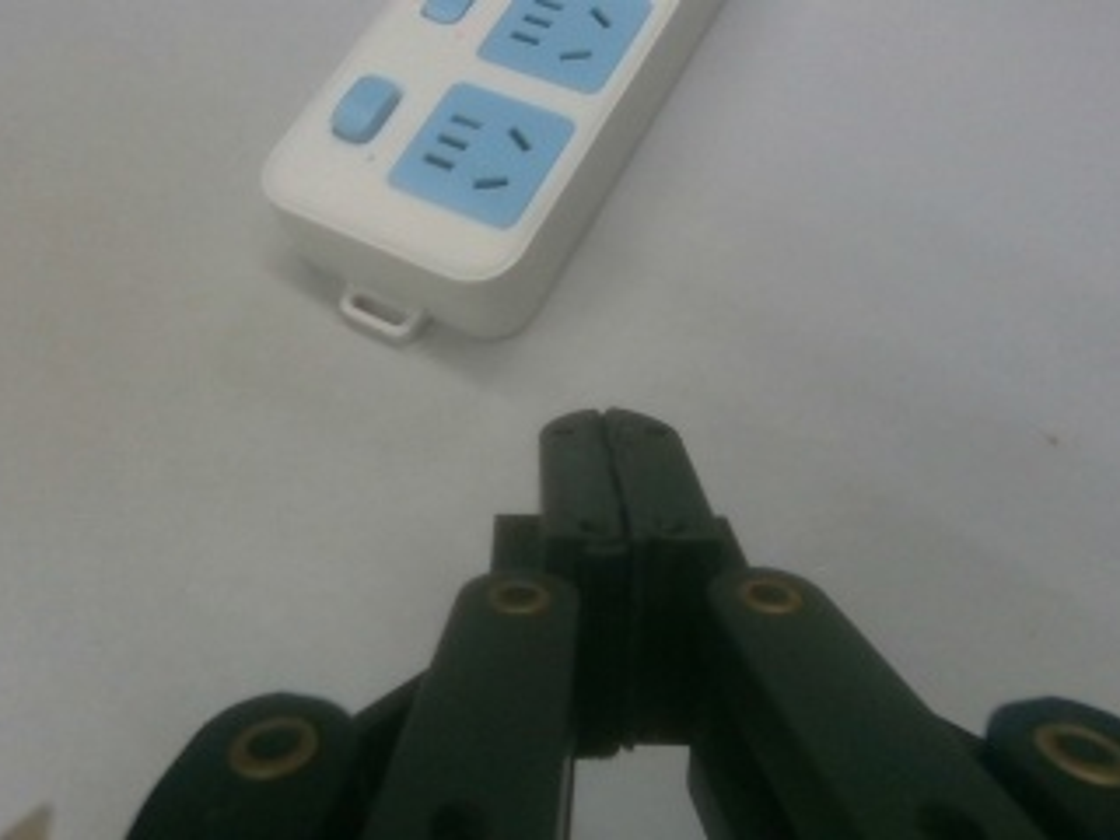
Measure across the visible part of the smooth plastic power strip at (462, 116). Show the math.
Physical size ≈ 7.3 cm
Endpoints: (355, 51), (600, 200)
Apparent size = sqrt((600 - 355)^2 + (200 - 51)^2) = 287 px
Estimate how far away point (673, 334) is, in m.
0.186
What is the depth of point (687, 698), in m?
0.079
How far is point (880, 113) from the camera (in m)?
0.205
